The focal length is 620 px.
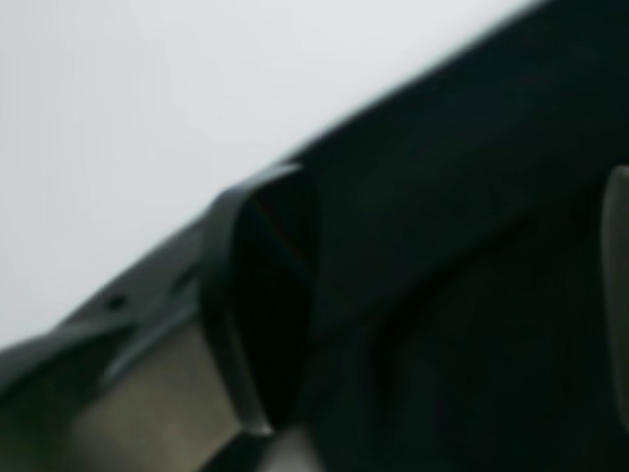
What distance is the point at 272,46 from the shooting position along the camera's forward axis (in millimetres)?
197

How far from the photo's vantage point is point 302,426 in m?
0.21

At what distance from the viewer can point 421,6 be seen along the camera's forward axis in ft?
0.59

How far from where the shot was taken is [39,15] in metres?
0.22

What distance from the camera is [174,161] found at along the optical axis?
0.21 metres

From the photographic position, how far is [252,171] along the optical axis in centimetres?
20.5

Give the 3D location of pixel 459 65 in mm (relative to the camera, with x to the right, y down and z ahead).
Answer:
(43, -51, 178)

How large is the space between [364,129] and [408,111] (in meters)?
0.01

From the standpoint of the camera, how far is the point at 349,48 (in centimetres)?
18.9

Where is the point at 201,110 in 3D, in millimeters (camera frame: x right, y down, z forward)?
(-33, -39, 208)

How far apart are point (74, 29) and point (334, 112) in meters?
0.09

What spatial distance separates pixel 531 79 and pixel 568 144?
0.072 ft

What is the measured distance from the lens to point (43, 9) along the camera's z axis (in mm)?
222

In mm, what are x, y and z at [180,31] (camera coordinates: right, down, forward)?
(-39, -63, 206)

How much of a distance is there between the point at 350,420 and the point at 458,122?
0.10 meters

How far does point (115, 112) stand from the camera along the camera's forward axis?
21.9 centimetres

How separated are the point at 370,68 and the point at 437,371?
97 mm

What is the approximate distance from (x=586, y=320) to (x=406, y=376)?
61 mm
